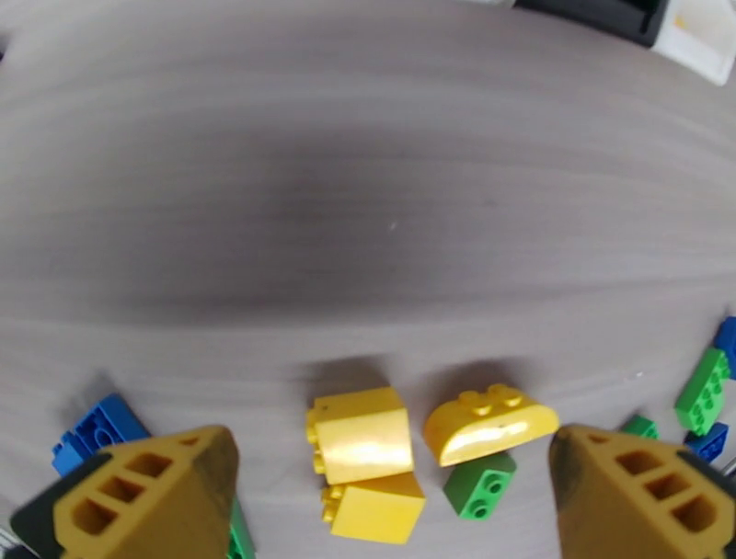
**If a strip of tape covers one side edge of the picture far enough to hide the green brick at column 639, row 426 but not the yellow brick at column 379, row 509, which edge is it on: right or left?
[1] left [2] right**
2

**If I poke the left side of the green brick at column 639, row 426, as seen in the image, does it move closer to the yellow brick at column 379, row 509?
[1] no [2] yes**
1

**When the gripper slides sideways to push the green lego at column 477, row 485, which side of the gripper leads, right or left, from the camera's view?
[1] left [2] right**
2

